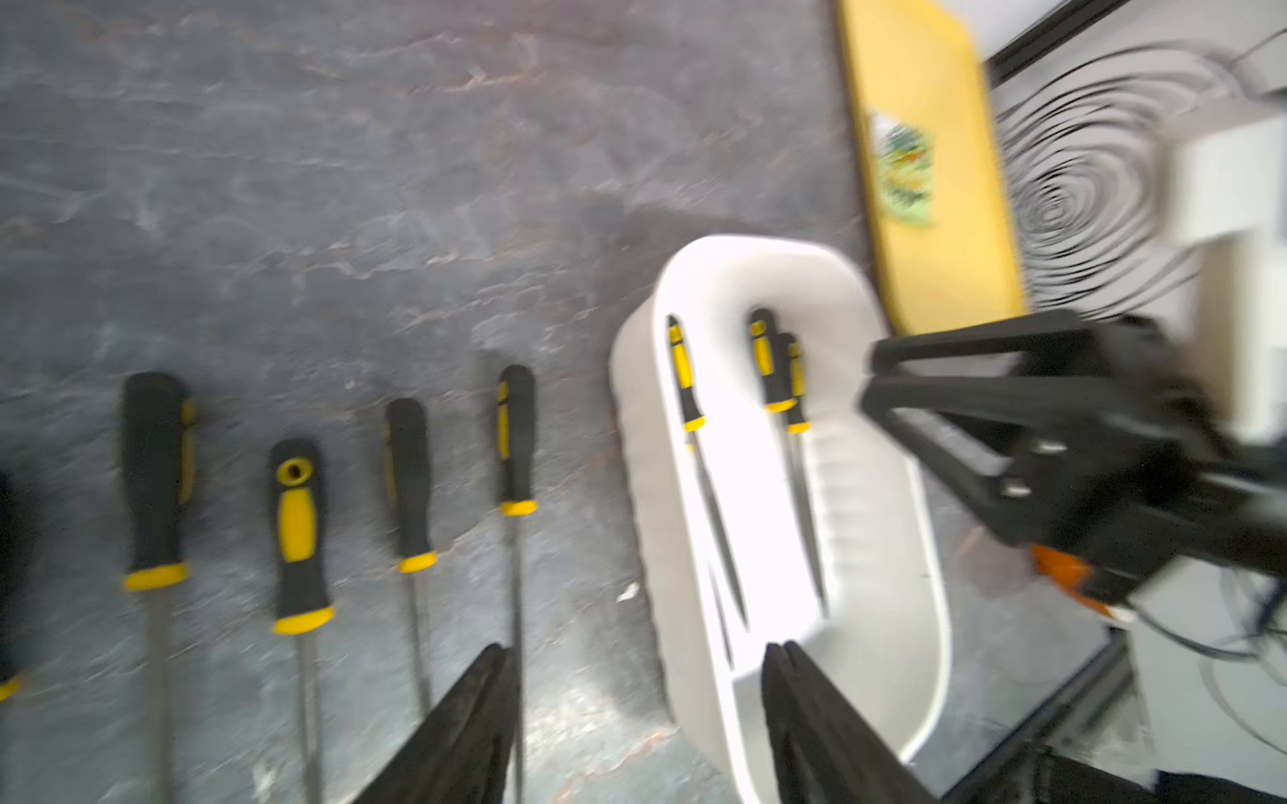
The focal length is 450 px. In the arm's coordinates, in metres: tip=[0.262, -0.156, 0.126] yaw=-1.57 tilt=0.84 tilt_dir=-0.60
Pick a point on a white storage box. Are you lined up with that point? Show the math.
White storage box: at (878, 646)
Where the gripper would land if it went straight down: (492, 580)
Error right in the picture ≈ 0.216 m
Error up in the picture ≈ -0.047 m
Picture right, in the arm's axes = (cos(yaw), sin(yaw)) = (cos(-1.57), sin(-1.57)) = (0.001, -1.000)
Picture up, in the arm's axes = (-sin(yaw), cos(yaw)) = (1.000, 0.001)
Move = error right × picture right + error up × picture up = 0.216 × (0.001, -1.000) + (-0.047) × (1.000, 0.001) = (-0.047, -0.216) m
Target = tip + move = (0.262, -0.156) + (-0.047, -0.216) = (0.215, -0.372) m
Distance to move = √((-0.047)² + (-0.216)²) = 0.221 m
Lined up (within 0.02 m)? 0.221 ≥ 0.02, so no
